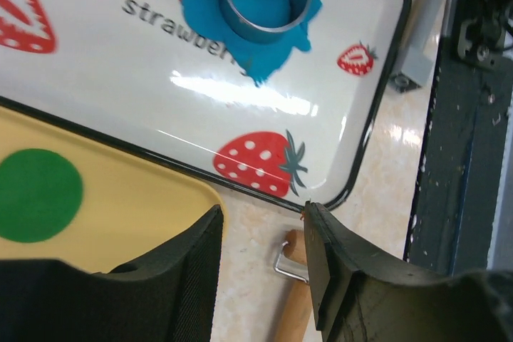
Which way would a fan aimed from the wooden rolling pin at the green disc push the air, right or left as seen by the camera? Left.
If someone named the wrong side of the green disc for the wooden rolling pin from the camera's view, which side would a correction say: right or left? Right.
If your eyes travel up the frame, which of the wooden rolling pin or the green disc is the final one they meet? The green disc.
